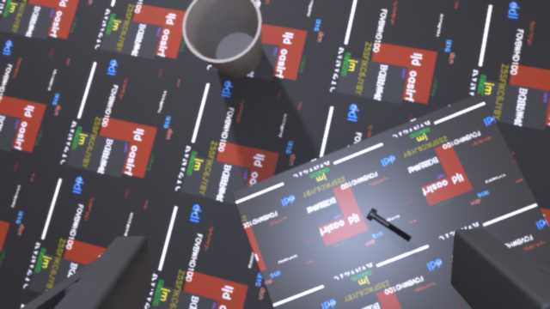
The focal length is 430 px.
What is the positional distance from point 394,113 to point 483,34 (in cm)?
13.4

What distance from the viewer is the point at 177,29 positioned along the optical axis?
0.540 m

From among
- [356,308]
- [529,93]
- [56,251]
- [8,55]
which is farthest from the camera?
[8,55]

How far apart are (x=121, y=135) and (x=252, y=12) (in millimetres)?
216

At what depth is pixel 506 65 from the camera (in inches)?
18.91

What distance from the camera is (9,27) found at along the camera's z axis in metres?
0.572

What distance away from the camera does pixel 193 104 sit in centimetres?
52.1

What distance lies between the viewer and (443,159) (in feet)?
1.340

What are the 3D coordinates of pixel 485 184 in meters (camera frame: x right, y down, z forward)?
(0.195, 0.027, 0.400)

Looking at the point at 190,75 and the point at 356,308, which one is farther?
the point at 190,75

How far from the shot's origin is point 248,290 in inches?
18.75

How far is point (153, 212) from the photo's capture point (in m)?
0.505

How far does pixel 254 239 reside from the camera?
1.375ft

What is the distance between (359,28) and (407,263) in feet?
0.897

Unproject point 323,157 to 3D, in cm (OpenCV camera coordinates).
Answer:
(4.7, 0.3, 42.4)

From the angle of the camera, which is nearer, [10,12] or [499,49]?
[499,49]

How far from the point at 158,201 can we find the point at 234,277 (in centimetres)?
12.5
